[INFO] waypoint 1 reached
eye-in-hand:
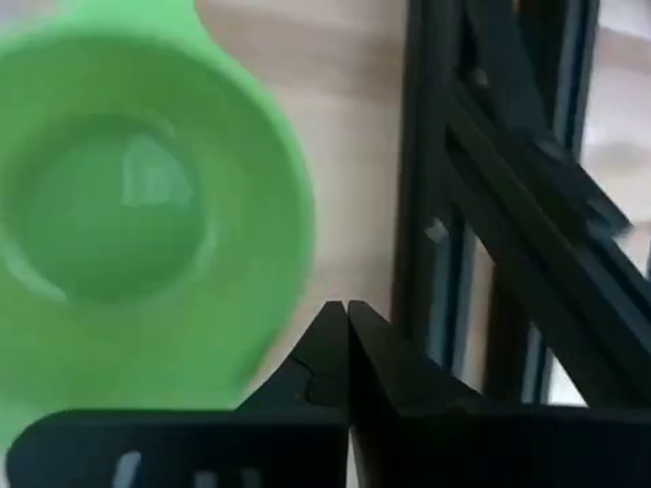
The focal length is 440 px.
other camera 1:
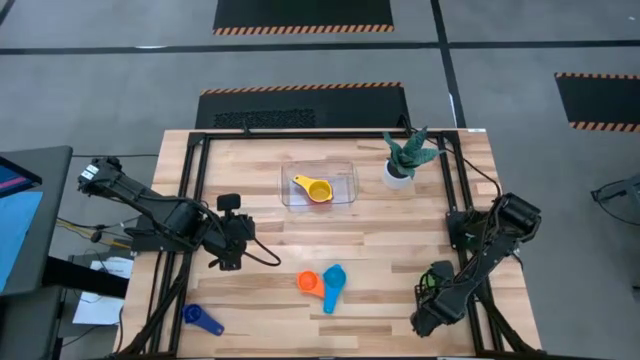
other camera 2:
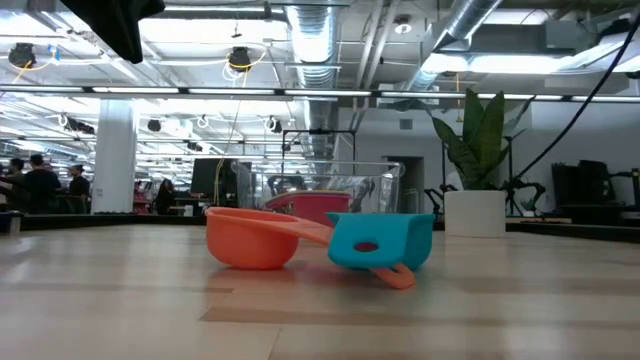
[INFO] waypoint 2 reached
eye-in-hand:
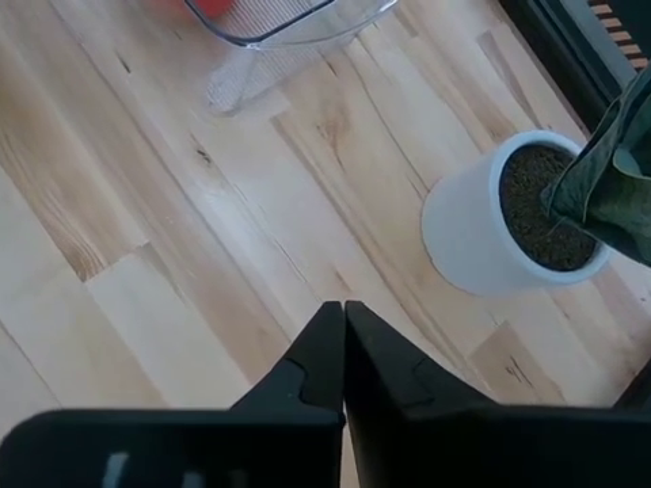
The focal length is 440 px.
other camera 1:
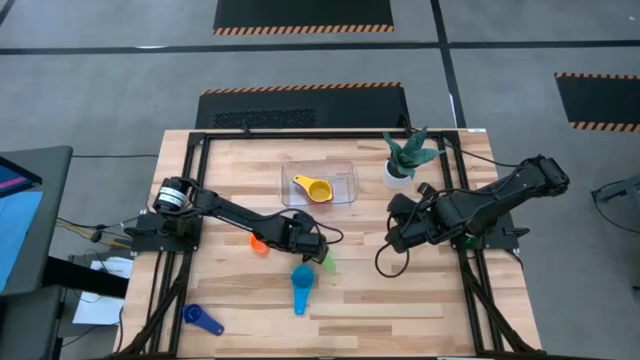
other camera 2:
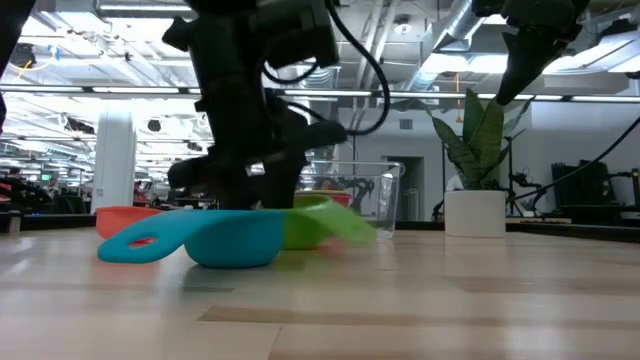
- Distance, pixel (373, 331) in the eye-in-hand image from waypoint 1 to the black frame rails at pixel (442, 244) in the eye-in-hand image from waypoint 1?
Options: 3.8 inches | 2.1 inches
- 3.8 inches
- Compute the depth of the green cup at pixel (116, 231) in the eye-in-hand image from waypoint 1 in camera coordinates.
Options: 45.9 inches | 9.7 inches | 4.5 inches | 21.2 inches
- 4.5 inches
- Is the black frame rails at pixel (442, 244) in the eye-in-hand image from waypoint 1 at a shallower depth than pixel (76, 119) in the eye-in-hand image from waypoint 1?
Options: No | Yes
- No
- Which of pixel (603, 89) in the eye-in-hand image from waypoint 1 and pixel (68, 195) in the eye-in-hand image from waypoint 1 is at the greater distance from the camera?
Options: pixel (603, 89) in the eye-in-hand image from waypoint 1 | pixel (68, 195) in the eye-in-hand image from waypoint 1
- pixel (603, 89) in the eye-in-hand image from waypoint 1
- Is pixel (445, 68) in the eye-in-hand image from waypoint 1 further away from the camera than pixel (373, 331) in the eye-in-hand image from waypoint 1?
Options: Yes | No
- Yes
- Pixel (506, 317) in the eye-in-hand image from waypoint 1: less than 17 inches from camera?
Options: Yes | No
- Yes
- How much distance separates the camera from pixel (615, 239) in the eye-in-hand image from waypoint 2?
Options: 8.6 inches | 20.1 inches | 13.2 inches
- 8.6 inches
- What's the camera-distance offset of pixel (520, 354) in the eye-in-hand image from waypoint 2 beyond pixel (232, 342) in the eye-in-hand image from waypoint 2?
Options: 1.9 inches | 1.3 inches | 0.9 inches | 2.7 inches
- 2.7 inches
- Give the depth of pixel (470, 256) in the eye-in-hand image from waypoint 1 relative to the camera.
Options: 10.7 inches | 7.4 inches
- 7.4 inches
